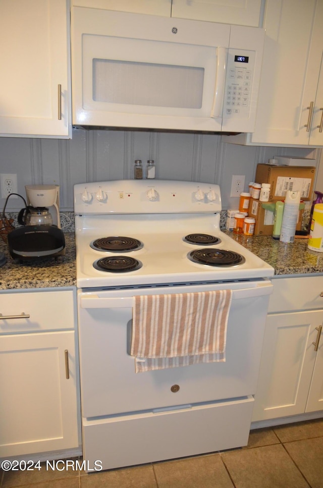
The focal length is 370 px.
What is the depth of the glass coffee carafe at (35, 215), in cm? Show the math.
Edge pixels: (17, 217), (52, 217)
Real size ≈ 14.9 cm
Size in pixels = 52 - 17 = 35 px
Distance = focal length · real size / size in pixels = 370 · 14.9 / 35 = 157.5 cm
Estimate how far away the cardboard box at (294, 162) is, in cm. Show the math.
Edge pixels: (273, 159), (316, 163)
Real size ≈ 23.3 cm
Size in pixels = √((316 - 273)² + (163 - 159)²) = 43 px
Distance = focal length · real size / size in pixels = 370 · 23.3 / 43 = 200.5 cm
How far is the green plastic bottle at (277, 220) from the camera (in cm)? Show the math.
Edge pixels: (280, 201), (276, 239)
Real size ≈ 19.4 cm
Size in pixels = √((280 - 276)² + (239 - 201)²) = 38 px
Distance = focal length · real size / size in pixels = 370 · 19.4 / 38 = 188.9 cm
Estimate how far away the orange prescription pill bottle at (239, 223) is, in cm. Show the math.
Edge pixels: (240, 212), (237, 233)
Real size ≈ 11.6 cm
Size in pixels = √((240 - 237)² + (233 - 212)²) = 21 px
Distance = focal length · real size / size in pixels = 370 · 11.6 / 21 = 204.4 cm
